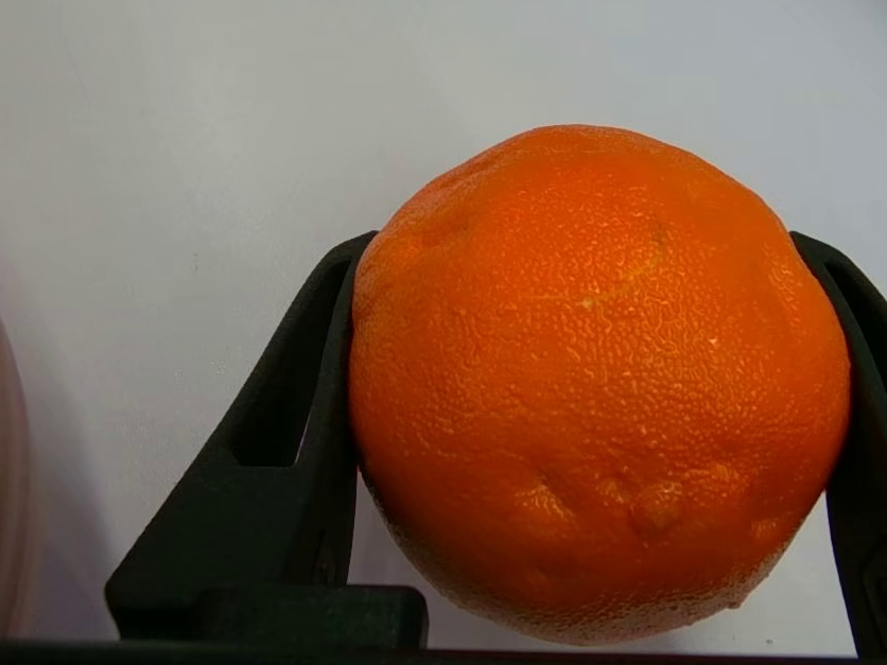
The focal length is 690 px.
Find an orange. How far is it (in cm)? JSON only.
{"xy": [601, 355], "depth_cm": 7.5}
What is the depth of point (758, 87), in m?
0.24
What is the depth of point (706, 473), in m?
0.08
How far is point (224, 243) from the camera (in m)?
0.16
